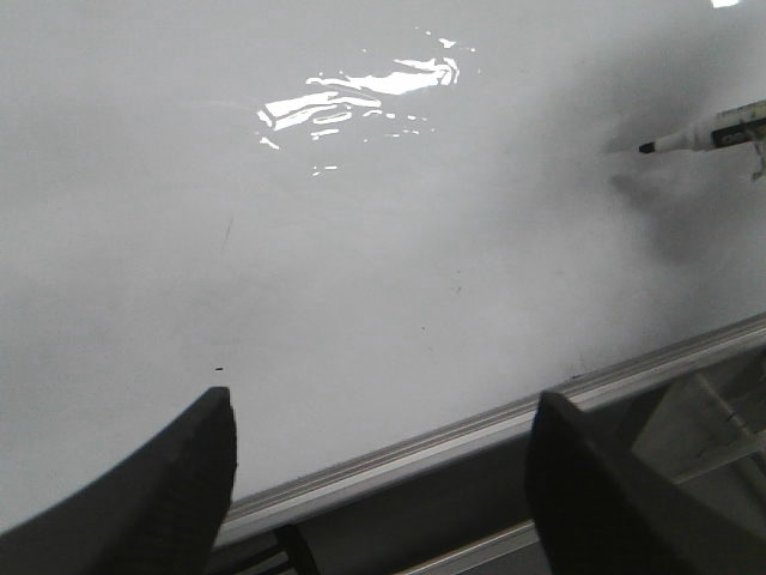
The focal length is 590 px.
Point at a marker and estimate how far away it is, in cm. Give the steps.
Location: (735, 126)
Opposite edges: (701, 121), (709, 150)
Apparent span = √((709 - 701)² + (150 - 121)²) = 30 px
Actual span ≈ 1.3 cm
Distance = focal length · actual span / apparent span = 590 · 1.3 / 30 = 25.6 cm
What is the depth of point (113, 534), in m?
0.066
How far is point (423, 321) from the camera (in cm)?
28.7
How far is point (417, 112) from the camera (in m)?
0.260
